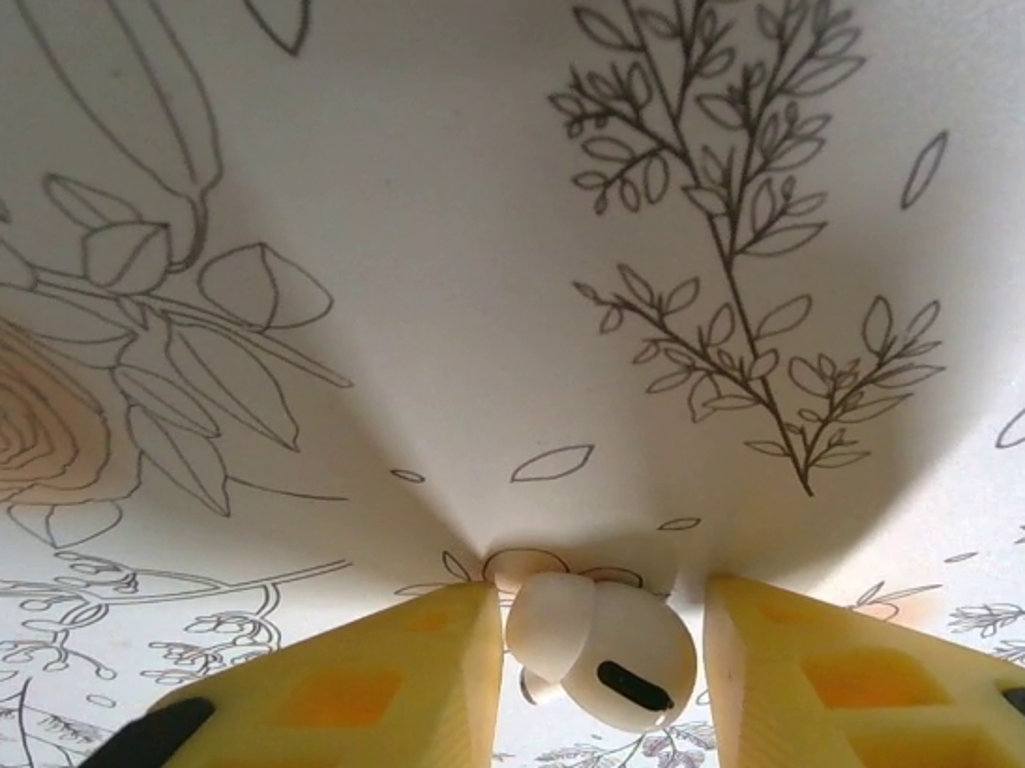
- the white earbud at (608,643) grip opening: 1.5 cm
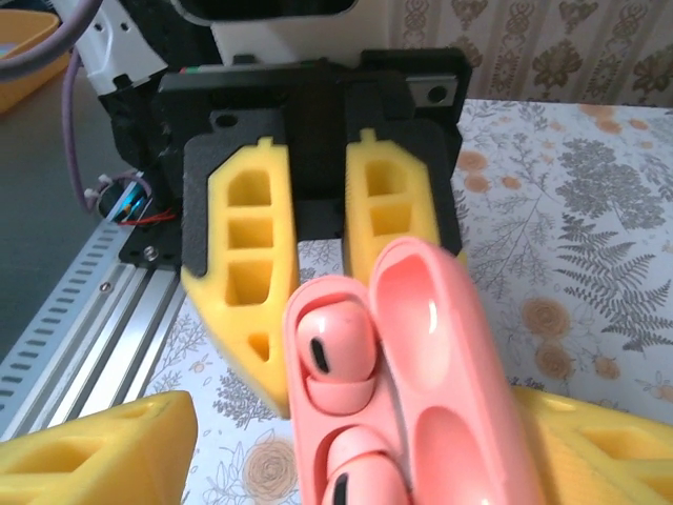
- the earbud at (334,334) grip opening: 1.5 cm
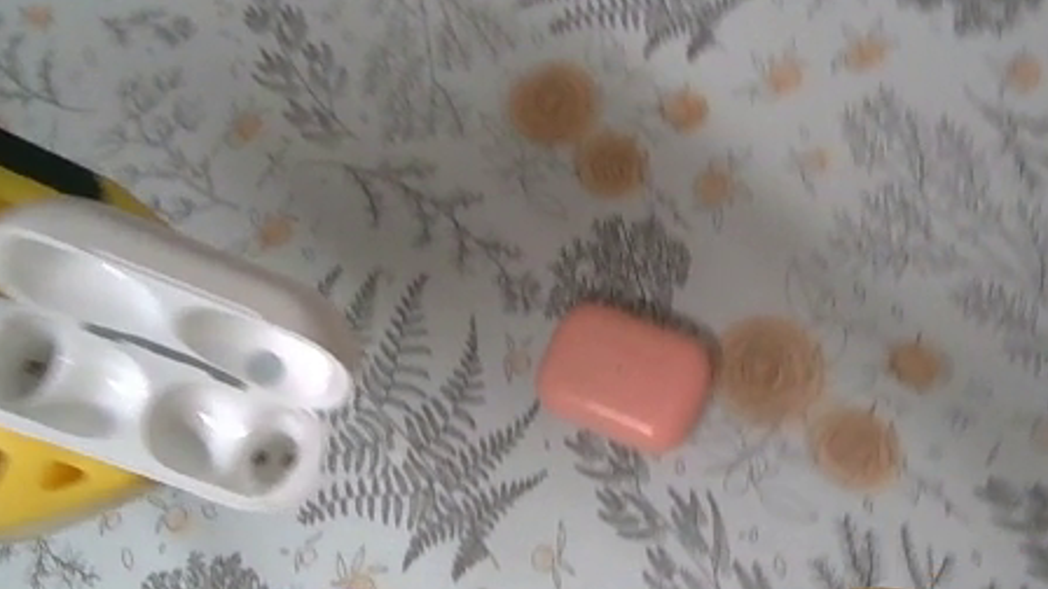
- the white charging case at (146,351) grip opening: 5.4 cm
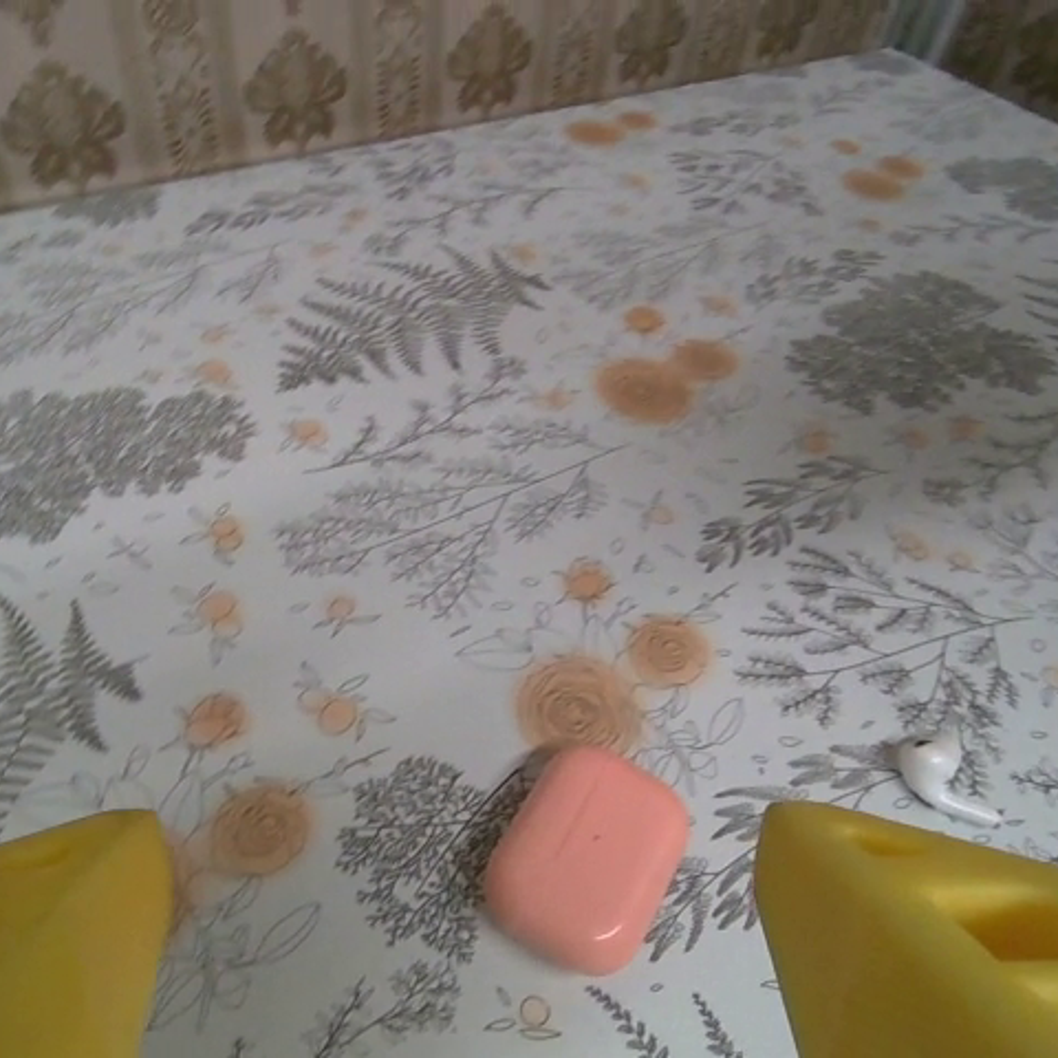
- the coral charging case at (583,865) grip opening: 4.4 cm
